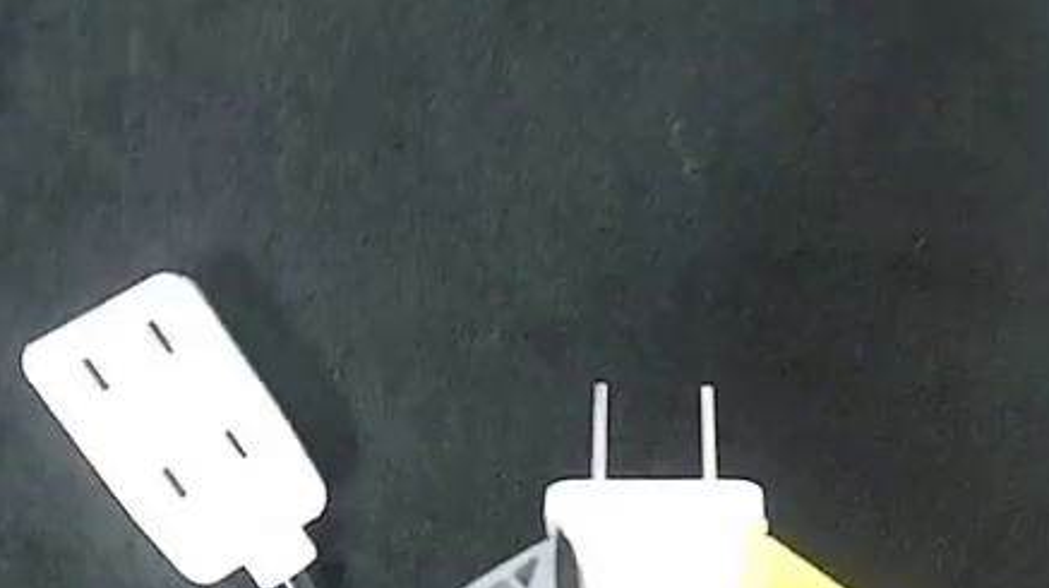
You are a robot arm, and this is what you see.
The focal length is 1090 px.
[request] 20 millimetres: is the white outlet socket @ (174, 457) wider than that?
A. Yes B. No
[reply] A
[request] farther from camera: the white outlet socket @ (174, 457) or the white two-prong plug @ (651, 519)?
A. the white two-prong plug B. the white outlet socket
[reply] B
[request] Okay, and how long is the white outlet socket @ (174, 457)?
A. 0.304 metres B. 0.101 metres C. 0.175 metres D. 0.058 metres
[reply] D
